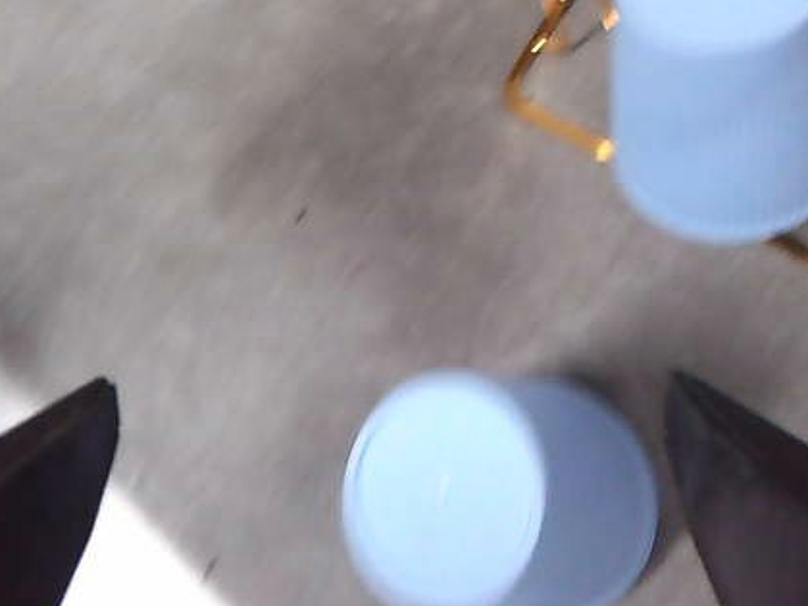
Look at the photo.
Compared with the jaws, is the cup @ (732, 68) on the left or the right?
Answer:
right
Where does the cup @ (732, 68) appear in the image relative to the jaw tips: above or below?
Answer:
above
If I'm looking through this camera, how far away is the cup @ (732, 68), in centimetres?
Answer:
22.4 cm
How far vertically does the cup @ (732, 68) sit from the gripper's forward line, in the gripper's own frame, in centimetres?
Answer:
up by 2.2 cm
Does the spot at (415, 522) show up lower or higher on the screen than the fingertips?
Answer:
lower
